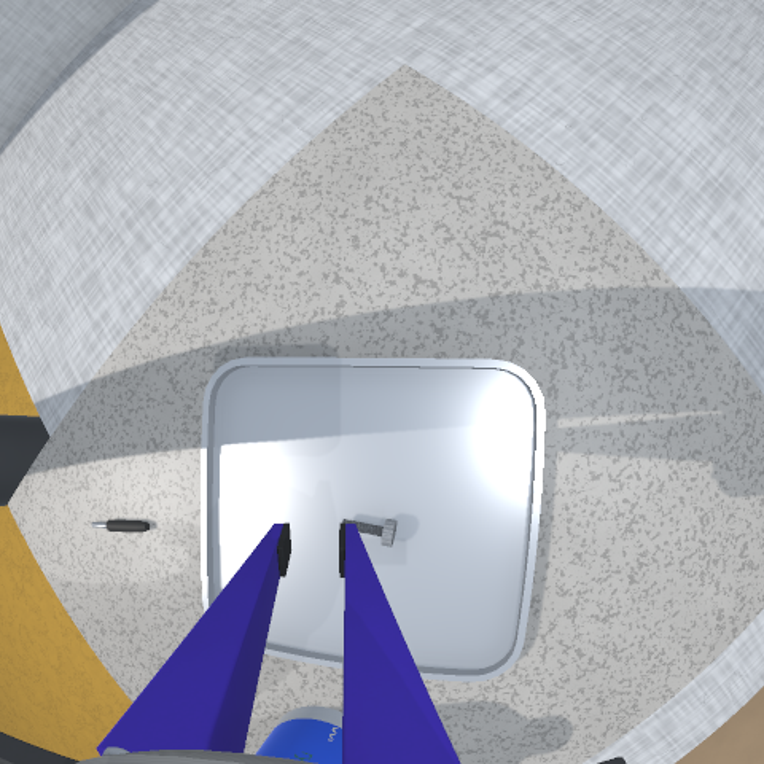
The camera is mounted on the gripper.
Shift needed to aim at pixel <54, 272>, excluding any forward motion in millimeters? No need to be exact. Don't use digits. left by two hundred thirty-five millimetres / up by one hundred eight millimetres
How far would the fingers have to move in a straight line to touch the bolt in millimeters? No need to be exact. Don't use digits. ninety-eight millimetres
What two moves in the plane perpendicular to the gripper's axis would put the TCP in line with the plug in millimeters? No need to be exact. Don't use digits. left by one hundred forty millimetres / down by sixty-nine millimetres
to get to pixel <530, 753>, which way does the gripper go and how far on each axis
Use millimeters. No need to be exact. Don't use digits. right by one hundred twenty-three millimetres / down by one hundred ninety-one millimetres / forward by thirty-five millimetres
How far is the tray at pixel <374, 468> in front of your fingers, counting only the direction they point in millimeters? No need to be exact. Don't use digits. one hundred two millimetres
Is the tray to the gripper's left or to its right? right
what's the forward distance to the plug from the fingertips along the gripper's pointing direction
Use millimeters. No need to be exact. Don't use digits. one hundred twenty-five millimetres
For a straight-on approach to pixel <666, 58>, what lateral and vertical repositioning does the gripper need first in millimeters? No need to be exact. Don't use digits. right by two hundred thirty-nine millimetres / up by two hundred sixty-five millimetres
